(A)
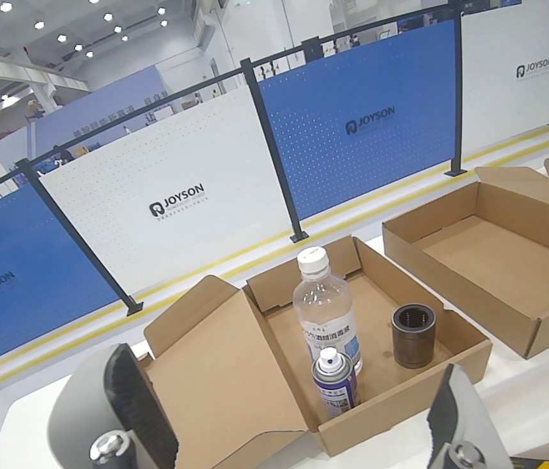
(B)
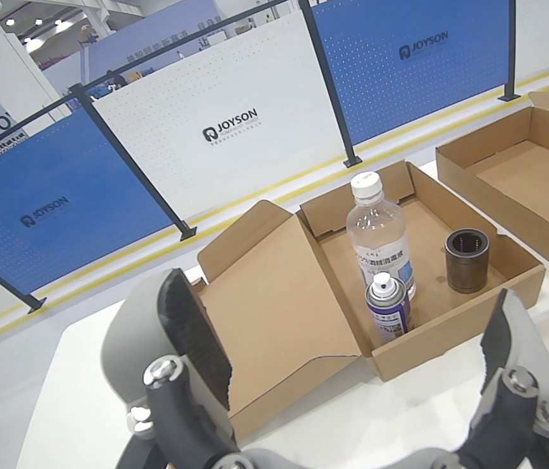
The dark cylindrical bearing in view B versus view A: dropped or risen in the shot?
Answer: risen
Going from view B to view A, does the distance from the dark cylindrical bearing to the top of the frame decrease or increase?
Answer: increase
